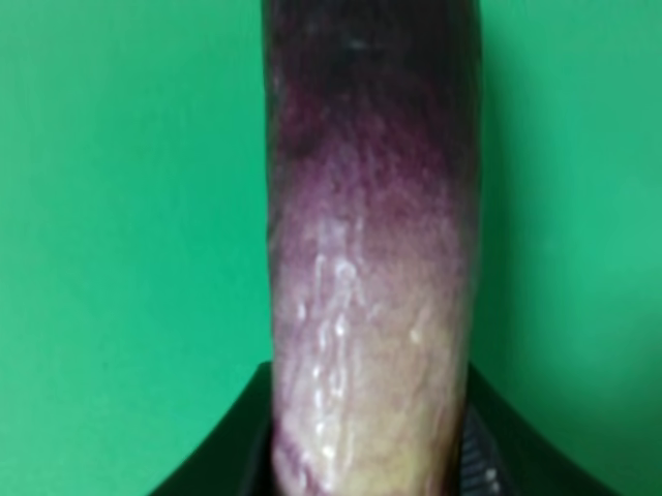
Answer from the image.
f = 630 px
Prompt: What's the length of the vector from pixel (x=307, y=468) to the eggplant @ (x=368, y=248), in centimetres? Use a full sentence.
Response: Pixel (x=307, y=468) and the eggplant @ (x=368, y=248) are 2.9 cm apart.

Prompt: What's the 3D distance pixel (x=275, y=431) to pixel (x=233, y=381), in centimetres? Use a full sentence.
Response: Measured in 3D, the distance from pixel (x=275, y=431) to pixel (x=233, y=381) is 10.2 cm.

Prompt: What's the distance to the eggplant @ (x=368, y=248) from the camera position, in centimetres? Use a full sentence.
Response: The photo places the eggplant @ (x=368, y=248) at a depth of 7.8 cm.

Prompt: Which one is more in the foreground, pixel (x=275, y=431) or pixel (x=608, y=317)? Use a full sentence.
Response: Of the two, pixel (x=275, y=431) and pixel (x=608, y=317), the one nearest the camera is pixel (x=275, y=431).

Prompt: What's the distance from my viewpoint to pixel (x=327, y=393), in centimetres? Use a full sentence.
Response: From where the picture was taken, pixel (x=327, y=393) is about 7.9 cm away.

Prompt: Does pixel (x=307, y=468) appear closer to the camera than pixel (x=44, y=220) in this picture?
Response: Yes

